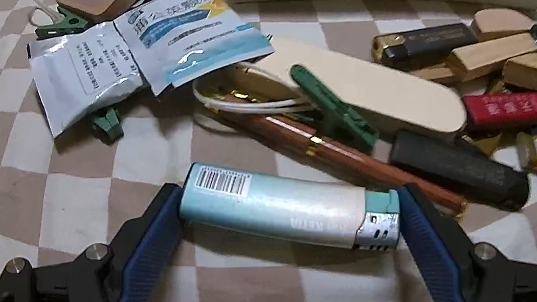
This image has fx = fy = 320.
Grasp planning: width of the lighter?
Answer:
2.2 cm, roughly.
What depth would a depth sensor at the camera report for the lighter?
Answer:
It's roughly 10.4 cm from the lens.
